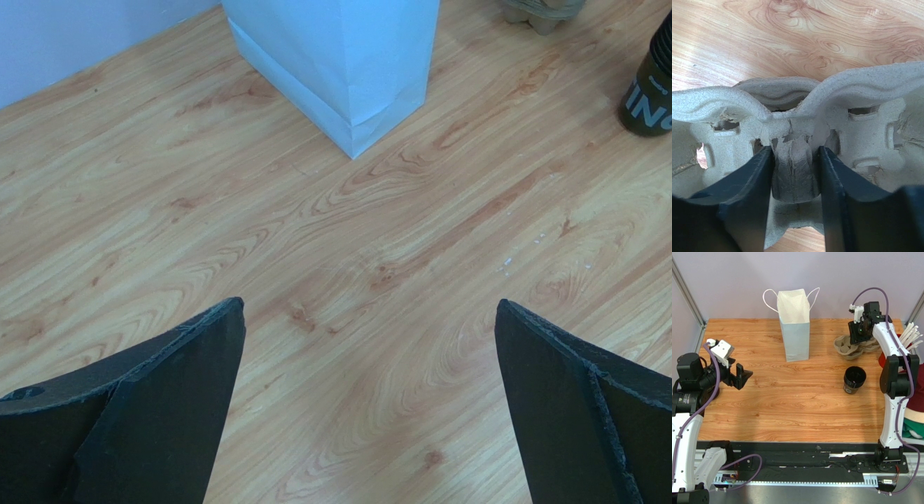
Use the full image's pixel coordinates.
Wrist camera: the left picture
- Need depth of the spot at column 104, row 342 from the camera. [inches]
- 17.4 in
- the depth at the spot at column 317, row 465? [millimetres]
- 385 mm
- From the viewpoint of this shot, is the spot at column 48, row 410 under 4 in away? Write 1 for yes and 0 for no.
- 1
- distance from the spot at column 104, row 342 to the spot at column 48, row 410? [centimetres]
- 42.3 cm
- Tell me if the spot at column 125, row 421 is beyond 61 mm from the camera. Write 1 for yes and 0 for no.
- 1
